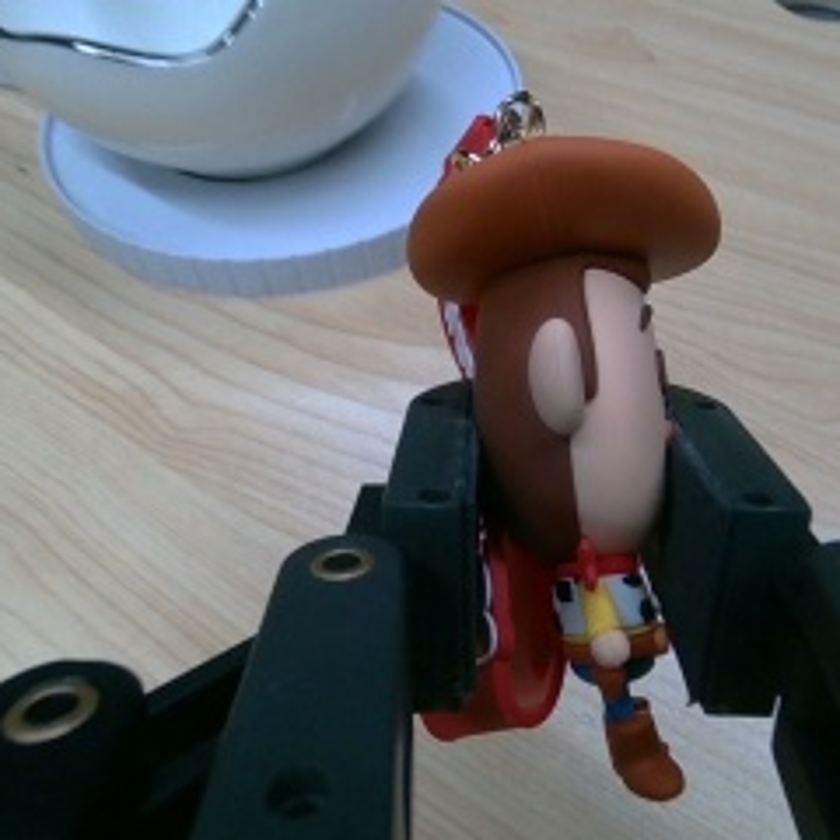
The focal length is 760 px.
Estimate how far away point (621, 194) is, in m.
0.09
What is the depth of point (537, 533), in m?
0.09
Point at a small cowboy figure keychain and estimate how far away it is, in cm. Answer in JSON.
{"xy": [565, 218], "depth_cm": 8.8}
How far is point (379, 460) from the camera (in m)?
0.20
